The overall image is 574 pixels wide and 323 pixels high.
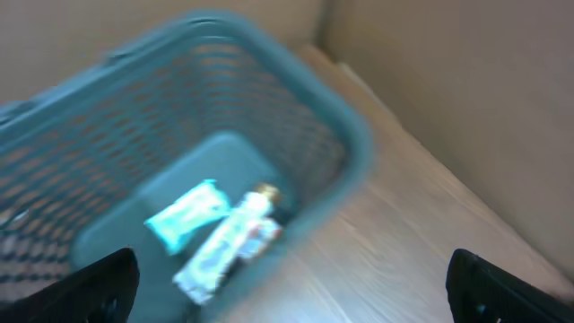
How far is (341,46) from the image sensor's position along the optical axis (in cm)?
72.2

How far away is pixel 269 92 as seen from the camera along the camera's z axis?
0.41 meters

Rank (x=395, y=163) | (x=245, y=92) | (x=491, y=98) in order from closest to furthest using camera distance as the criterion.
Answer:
(x=245, y=92)
(x=491, y=98)
(x=395, y=163)

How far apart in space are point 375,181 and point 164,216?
0.41m

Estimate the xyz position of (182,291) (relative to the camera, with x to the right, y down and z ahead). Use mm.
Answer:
(-171, 208, 469)

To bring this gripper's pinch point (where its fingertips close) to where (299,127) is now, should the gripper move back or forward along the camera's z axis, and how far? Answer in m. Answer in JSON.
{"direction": "forward", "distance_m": 0.315}

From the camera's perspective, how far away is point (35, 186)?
36.2cm

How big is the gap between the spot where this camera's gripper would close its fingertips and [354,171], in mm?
220

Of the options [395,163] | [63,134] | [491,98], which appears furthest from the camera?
[395,163]

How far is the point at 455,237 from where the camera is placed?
0.58 m

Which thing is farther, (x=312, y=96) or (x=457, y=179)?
(x=457, y=179)

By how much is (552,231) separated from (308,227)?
55.4cm

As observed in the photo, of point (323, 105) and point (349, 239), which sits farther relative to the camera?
point (349, 239)

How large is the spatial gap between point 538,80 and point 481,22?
0.12m

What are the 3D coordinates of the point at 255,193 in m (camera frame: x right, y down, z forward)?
(-0.057, 0.053, 0.501)

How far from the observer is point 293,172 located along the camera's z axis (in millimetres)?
517

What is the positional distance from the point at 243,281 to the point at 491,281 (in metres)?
0.23

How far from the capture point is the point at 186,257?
0.49 metres

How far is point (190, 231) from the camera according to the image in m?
0.49

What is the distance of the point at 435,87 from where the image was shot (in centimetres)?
57.6

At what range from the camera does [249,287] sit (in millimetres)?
260

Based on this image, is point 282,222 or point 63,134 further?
point 282,222

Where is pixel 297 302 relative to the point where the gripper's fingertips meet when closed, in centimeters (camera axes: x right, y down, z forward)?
(1.7, 20.9, 40.7)

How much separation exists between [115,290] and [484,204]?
71.5 cm

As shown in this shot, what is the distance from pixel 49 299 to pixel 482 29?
0.58 meters

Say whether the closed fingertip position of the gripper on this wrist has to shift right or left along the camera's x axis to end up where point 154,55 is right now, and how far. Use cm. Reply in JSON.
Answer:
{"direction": "left", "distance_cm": 15.8}

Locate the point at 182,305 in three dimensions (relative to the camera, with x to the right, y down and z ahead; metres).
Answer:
(-0.169, 0.229, 0.463)
